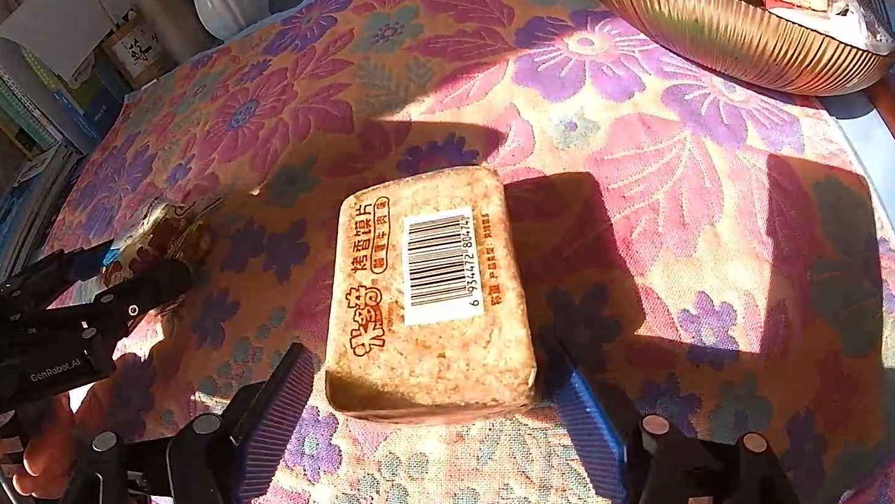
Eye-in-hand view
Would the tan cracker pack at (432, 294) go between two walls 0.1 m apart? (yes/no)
Yes.
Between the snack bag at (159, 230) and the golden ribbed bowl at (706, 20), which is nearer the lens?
That would be the golden ribbed bowl.
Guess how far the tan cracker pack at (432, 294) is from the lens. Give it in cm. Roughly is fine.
The camera is 10 cm from the tan cracker pack at (432, 294).
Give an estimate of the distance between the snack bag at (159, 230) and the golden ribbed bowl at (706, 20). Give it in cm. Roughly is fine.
It comes to 29 cm.
